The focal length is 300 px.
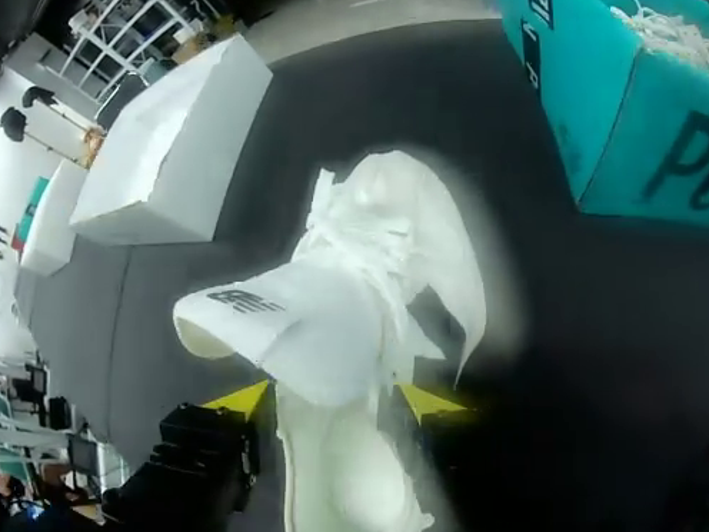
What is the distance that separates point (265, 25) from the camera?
2311 millimetres

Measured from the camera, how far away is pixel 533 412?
0.547ft

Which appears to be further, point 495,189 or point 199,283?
point 199,283

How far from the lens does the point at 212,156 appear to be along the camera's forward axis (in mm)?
311

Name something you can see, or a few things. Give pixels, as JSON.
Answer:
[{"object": "white shoe", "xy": [348, 343]}]

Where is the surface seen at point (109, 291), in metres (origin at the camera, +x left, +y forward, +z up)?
(0.440, 0.411, -0.043)

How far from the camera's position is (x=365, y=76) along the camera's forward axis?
12.63 inches

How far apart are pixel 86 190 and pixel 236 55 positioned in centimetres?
38.8

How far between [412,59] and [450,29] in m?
0.093

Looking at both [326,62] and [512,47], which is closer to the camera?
[512,47]

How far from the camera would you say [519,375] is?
0.588ft

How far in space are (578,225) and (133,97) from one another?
5.409ft

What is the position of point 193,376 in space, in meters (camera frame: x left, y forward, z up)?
(0.175, 0.282, -0.122)

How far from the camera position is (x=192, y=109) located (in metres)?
0.269

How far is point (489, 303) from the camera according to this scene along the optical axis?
20.3cm

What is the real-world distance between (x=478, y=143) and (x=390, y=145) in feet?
0.274

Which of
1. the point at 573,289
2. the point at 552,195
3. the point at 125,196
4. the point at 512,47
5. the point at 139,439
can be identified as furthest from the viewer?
the point at 125,196

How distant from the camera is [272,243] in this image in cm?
28.9
